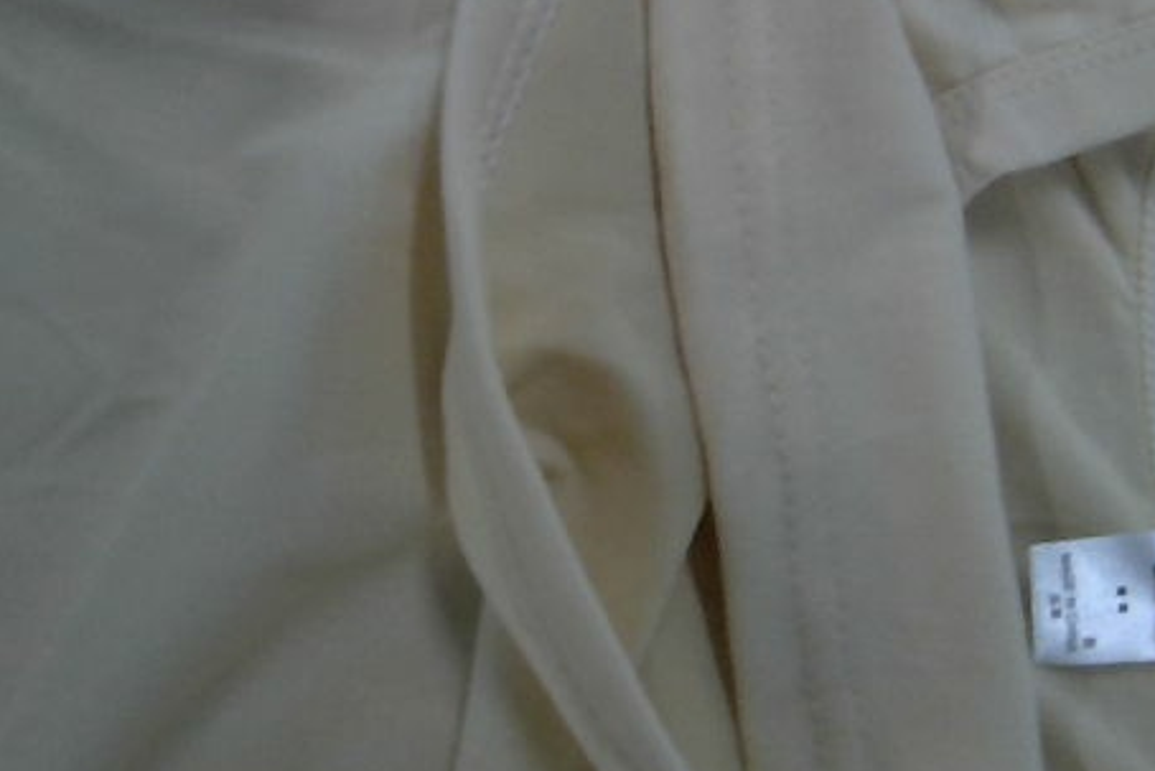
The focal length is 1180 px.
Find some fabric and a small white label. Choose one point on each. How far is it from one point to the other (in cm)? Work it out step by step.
Fabric: pixel (510, 197), depth ≈ 19.1 cm
Small white label: pixel (1107, 591), depth ≈ 18.7 cm
Gap in the image plane ≈ 11.4 cm
Depth gap = 19.1 − 18.7 = 0.4 cm
Total distance = √(gap in the image plane² + depth gap²) = √(11.4² + 0.4²) = 11.4 cm
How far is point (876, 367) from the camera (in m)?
0.182
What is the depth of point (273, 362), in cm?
17.8
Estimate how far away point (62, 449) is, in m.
0.178
